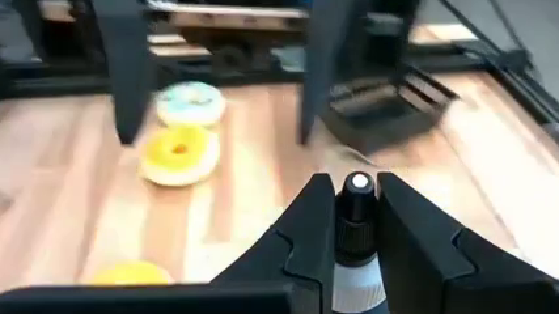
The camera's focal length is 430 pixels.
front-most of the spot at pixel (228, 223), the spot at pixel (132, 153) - The spot at pixel (228, 223).
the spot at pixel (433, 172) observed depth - 19in.
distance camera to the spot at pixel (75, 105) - 24in.
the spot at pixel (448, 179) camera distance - 18in.
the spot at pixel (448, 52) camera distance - 26in.
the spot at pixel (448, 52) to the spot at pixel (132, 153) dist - 19in.
